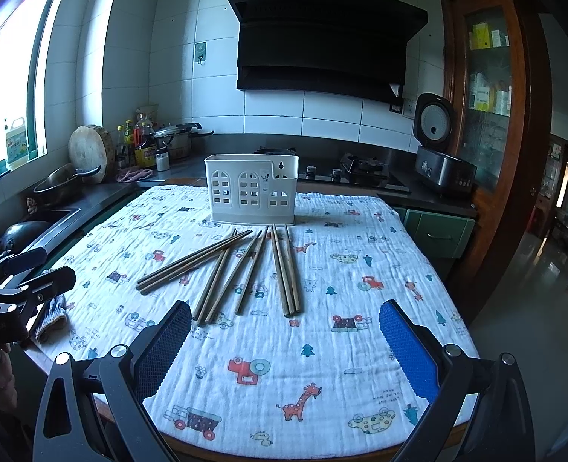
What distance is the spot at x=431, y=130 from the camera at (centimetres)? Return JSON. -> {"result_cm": 99}
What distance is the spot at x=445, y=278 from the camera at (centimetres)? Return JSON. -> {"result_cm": 99}
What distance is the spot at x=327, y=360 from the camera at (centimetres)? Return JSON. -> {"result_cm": 23}
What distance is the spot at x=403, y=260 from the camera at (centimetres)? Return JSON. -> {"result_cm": 41}
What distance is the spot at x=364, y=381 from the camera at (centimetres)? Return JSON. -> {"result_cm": 21}
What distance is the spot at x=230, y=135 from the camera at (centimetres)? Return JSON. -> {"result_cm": 124}
